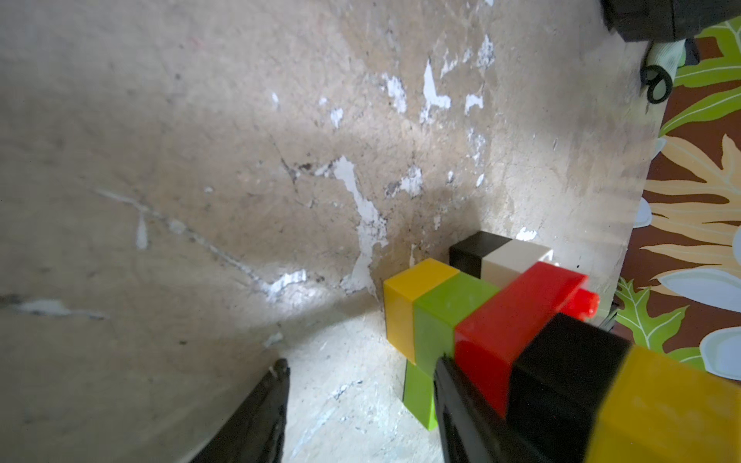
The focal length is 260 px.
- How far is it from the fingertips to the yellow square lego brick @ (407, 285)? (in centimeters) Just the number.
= 3.6
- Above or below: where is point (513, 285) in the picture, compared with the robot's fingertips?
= above
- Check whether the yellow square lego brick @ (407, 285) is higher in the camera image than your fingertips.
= yes
